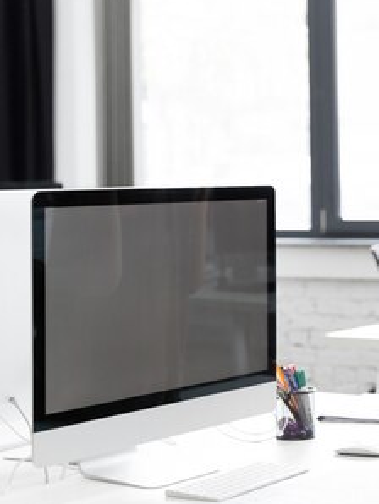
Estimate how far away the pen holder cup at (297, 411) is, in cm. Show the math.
Endpoints: (296, 390), (296, 440)
Actual span ≈ 8.9 cm
Apparent span = 440 - 390 = 50 px
Focal length ≈ 1280 px
Distance = focal length · actual span / apparent span = 1280 · 8.9 / 50 = 227.8 cm
